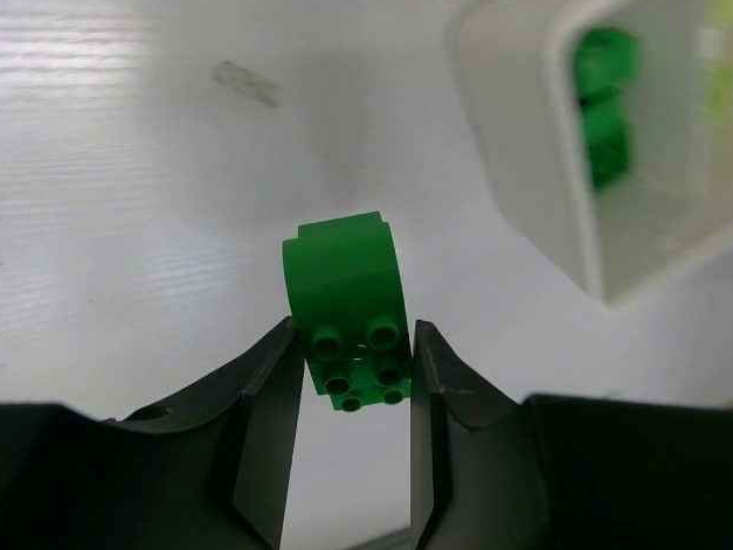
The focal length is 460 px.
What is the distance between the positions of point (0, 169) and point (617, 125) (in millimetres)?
280

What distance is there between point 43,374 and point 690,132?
1.124 feet

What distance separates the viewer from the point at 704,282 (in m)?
0.394

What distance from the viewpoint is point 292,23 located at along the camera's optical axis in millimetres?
196

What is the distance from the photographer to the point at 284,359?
0.374 ft

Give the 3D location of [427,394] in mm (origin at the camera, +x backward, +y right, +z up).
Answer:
(-86, 11, -22)

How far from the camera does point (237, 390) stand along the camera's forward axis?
0.285 ft

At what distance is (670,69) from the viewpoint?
0.689 ft

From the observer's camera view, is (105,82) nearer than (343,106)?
Yes

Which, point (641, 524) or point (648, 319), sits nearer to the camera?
point (641, 524)

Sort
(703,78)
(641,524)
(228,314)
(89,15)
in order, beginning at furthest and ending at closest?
(228,314) > (703,78) > (89,15) > (641,524)

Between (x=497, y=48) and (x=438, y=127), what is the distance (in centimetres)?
6.5

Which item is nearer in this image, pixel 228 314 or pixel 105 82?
pixel 105 82

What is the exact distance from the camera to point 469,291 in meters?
0.304

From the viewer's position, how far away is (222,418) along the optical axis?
0.234 ft

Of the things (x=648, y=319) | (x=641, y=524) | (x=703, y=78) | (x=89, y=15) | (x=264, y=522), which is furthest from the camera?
(x=648, y=319)

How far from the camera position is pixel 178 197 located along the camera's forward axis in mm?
213

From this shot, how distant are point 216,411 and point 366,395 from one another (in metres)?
0.082

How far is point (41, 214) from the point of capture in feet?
0.646

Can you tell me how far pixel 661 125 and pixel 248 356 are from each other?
0.779 ft

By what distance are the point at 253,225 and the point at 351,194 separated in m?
0.053

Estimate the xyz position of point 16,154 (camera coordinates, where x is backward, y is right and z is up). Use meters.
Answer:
(-0.184, -0.141, 0.049)

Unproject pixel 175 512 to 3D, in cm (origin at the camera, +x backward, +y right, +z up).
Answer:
(-6.0, -2.5, -3.2)
